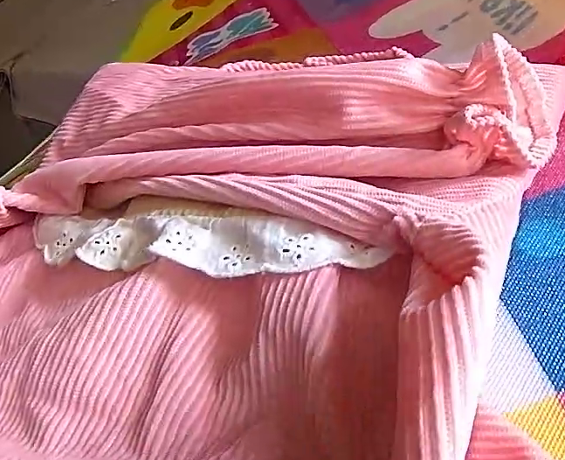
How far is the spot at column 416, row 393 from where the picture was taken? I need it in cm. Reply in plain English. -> The spot at column 416, row 393 appears at a camera distance of 13.7 cm.
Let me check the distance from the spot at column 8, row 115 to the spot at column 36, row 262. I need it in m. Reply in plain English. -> The direct distance between the spot at column 8, row 115 and the spot at column 36, row 262 works out to 1.133 m.
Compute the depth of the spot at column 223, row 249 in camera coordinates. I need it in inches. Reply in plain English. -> The range from the camera to the spot at column 223, row 249 is 9.3 in.
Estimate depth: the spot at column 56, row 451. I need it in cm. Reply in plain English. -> The estimated depth of the spot at column 56, row 451 from the camera is 19.9 cm.
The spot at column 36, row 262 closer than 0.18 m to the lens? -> no
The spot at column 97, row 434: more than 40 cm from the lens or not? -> no
